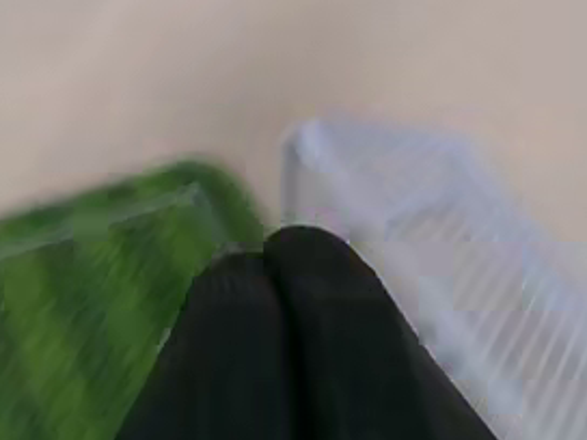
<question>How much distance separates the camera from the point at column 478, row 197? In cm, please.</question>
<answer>24.7 centimeters</answer>
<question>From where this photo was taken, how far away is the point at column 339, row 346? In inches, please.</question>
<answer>2.7 inches</answer>
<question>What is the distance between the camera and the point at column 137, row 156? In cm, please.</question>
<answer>28.8 centimeters</answer>
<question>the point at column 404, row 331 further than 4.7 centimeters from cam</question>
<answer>Yes</answer>
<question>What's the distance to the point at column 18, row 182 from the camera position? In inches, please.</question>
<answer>10.9 inches</answer>
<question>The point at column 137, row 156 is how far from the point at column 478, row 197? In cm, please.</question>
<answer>11.4 centimeters</answer>
